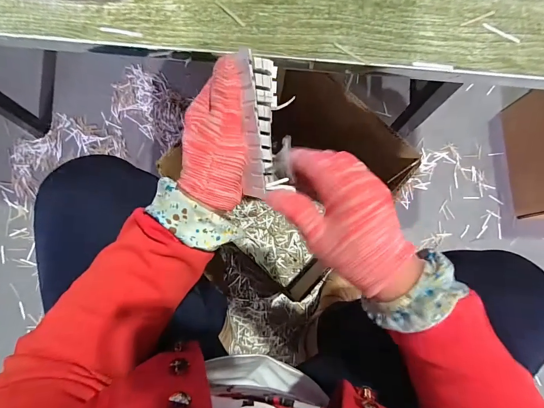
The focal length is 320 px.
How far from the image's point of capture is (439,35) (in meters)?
0.322

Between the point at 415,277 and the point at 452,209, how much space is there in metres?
0.637

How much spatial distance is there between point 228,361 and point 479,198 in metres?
0.740

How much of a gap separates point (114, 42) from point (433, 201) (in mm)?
744

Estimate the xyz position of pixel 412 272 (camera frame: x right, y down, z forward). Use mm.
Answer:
(111, 55, 247)

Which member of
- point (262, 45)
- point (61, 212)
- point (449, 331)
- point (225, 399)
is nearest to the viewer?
point (225, 399)

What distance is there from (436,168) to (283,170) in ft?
2.186

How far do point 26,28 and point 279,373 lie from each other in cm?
44.0

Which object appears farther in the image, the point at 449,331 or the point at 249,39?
the point at 249,39

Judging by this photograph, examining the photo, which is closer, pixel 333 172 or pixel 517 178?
pixel 333 172

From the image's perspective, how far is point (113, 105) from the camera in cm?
82.6

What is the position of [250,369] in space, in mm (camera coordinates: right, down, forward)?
(-23, 186, 351)

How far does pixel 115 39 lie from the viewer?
31.0cm

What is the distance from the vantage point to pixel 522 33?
0.323 metres

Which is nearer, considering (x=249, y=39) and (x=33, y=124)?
(x=249, y=39)

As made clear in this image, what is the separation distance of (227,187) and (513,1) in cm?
34.6

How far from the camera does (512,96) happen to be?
826mm

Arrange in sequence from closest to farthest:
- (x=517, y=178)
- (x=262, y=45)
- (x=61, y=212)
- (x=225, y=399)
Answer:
(x=225, y=399)
(x=262, y=45)
(x=61, y=212)
(x=517, y=178)

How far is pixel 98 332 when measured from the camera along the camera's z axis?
0.278 metres

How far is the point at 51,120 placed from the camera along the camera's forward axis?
2.681 feet

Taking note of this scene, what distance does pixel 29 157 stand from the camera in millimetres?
799

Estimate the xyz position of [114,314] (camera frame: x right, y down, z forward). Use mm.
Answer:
(-137, 97, 279)

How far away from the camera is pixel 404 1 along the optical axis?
1.079ft
